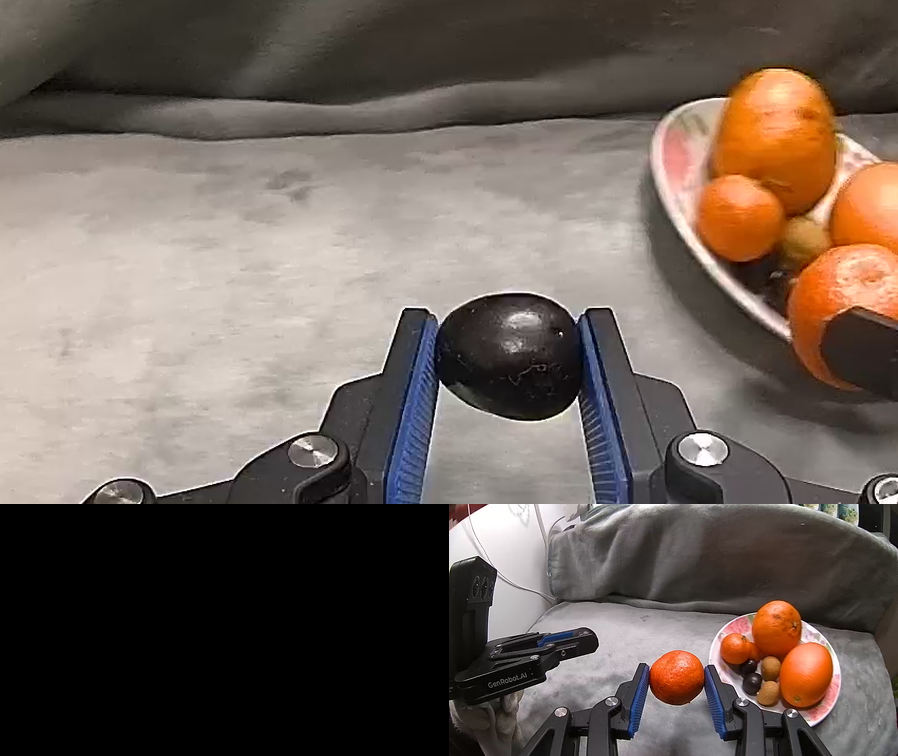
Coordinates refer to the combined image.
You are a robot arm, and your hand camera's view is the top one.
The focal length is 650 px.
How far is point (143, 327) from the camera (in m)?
0.186
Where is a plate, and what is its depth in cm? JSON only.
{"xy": [674, 157], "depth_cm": 29.2}
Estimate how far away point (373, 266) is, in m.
0.232
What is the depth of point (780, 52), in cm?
37.8
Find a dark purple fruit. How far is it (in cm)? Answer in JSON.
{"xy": [511, 354], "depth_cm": 10.6}
